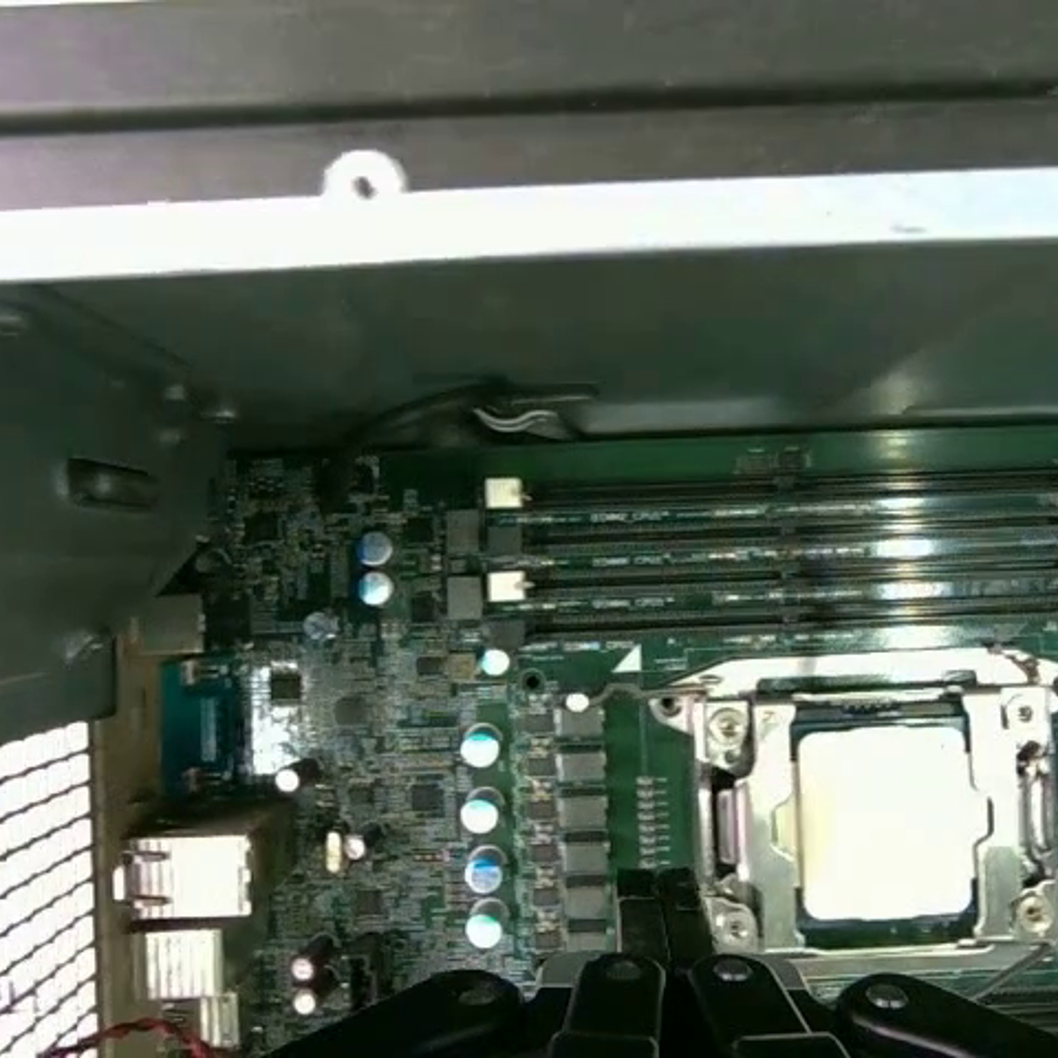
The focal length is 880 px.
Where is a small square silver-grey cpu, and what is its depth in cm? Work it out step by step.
Position in the image: (887, 814)
Edges: (891, 726), (891, 920)
Span in pixels = 920 - 726 = 194 px
Physical span ≈ 4.5 cm
Depth = focal length * physical span / span in pixels = 880 * 4.5 / 194 = 20.4 cm
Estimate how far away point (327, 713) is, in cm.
20.7
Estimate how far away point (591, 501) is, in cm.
20.7
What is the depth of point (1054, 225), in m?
0.06
